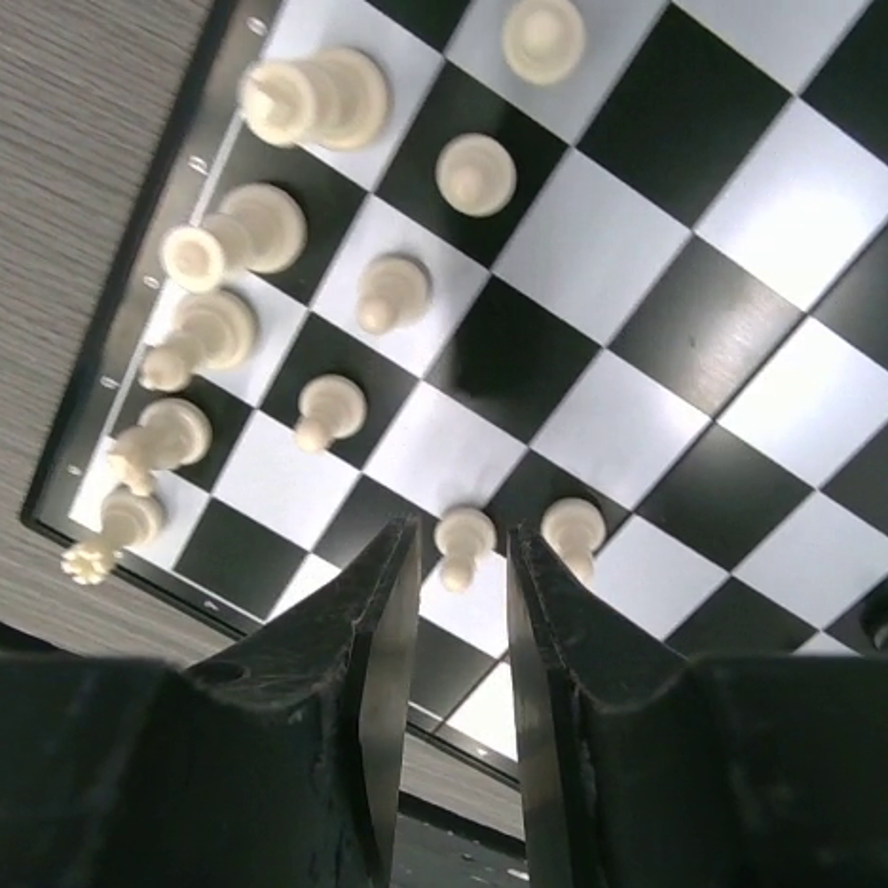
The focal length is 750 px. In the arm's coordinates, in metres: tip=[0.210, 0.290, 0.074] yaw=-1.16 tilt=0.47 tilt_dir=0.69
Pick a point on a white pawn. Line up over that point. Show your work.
White pawn: at (465, 537)
Spot straight below the gripper: (486, 455)
Error right in the image ≈ -0.004 m
Error up in the image ≈ -0.020 m
Image right, in the arm's axes = (cos(yaw), sin(yaw)) = (cos(-1.16), sin(-1.16)) = (0.399, -0.917)
Image up, in the arm's axes = (-sin(yaw), cos(yaw)) = (0.917, 0.399)
Move = error right × image right + error up × image up = -0.004 × (0.399, -0.917) + (-0.020) × (0.917, 0.399) = (-0.020, -0.004) m
Goal = tip + move = (0.210, 0.290) + (-0.020, -0.004) = (0.190, 0.286) m
Length of the move = √((-0.020)² + (-0.004)²) = 0.02040 m
Lined up to begin with (within 0.02 m)? 0.02040 ≥ 0.02, so no
